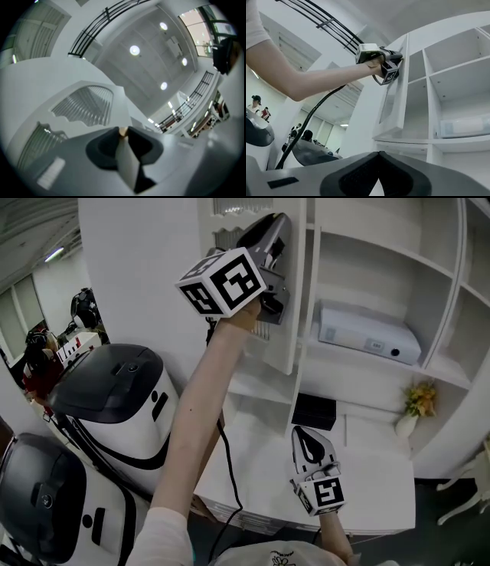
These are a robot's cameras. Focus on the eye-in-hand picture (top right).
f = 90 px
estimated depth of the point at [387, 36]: 330.4 cm.
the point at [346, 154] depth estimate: 98.2 cm.
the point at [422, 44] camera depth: 103.4 cm.
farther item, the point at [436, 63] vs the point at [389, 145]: The point at [436, 63].
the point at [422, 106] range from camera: 57.0 cm.
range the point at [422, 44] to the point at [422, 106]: 97.9 cm.
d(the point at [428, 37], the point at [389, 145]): 148.9 cm.
